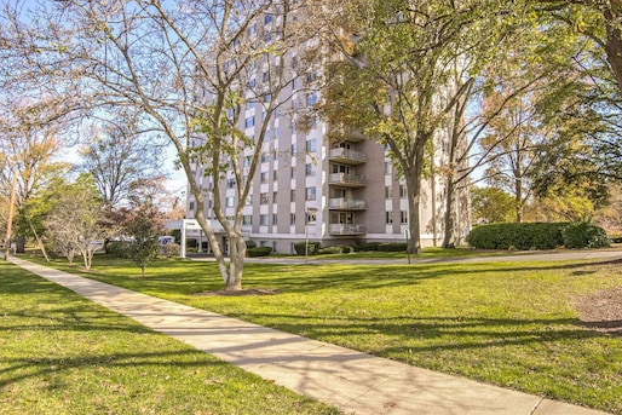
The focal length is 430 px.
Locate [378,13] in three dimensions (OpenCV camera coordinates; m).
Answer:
(1.56, -4.47, 9.65)

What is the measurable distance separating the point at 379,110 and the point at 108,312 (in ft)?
58.8

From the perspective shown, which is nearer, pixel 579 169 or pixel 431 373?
pixel 431 373

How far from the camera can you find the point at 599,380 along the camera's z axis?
14.4ft

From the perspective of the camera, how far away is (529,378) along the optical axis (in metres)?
4.58

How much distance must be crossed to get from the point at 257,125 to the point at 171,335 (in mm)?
39485

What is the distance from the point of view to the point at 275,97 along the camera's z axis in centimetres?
1219

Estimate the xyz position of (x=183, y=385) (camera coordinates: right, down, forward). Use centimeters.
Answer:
(-138, 193, 488)

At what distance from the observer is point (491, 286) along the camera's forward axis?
10319mm

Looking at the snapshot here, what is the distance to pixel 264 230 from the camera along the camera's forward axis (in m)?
43.1

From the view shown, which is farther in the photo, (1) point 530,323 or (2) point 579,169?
(2) point 579,169

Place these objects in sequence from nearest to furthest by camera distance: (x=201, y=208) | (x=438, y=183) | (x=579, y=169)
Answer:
(x=201, y=208) → (x=579, y=169) → (x=438, y=183)

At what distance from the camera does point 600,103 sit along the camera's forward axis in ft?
68.8

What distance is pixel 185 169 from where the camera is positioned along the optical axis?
11.9 meters

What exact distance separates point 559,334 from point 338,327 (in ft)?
11.1

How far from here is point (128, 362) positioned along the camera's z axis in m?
5.80

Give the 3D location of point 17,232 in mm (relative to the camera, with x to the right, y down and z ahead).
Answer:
(-24433, 2053, 37834)

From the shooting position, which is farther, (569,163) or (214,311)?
(569,163)

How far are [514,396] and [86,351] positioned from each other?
18.4 ft

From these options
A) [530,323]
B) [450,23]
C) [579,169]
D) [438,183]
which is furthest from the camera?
[438,183]

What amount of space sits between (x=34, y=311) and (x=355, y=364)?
7.68 metres

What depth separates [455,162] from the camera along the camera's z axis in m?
26.2

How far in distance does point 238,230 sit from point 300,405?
897 centimetres
